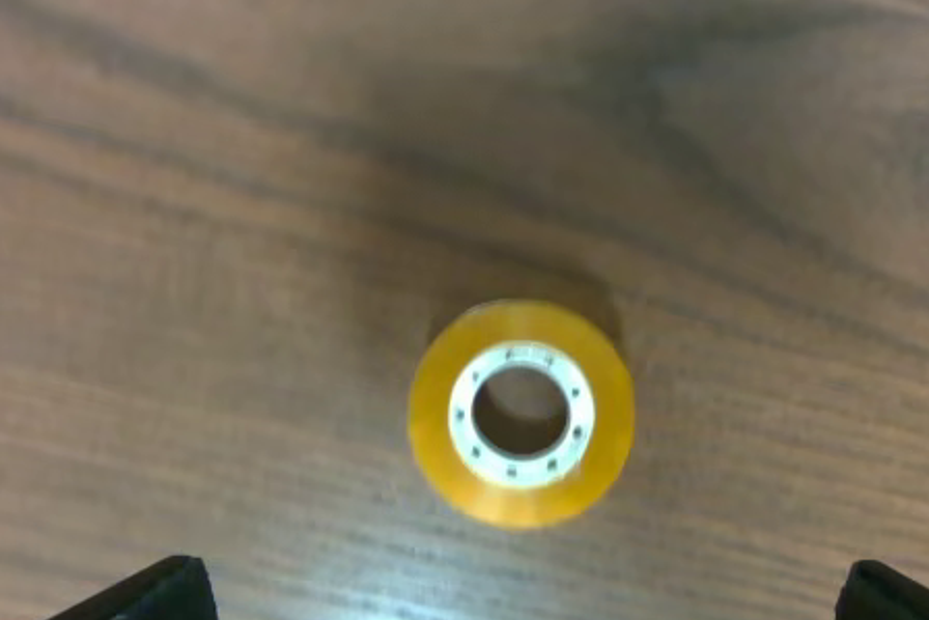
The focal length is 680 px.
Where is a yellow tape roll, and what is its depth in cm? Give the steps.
Location: (521, 490)
Edge pixels: (521, 301), (521, 527)
Apparent span = 527 − 301 = 226 px
Physical span ≈ 5.5 cm
Depth = focal length × physical span ÷ apparent span = 680 × 5.5 ÷ 226 = 16.5 cm
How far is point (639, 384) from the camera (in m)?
0.184
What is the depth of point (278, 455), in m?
0.183
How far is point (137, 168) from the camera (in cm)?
18.2
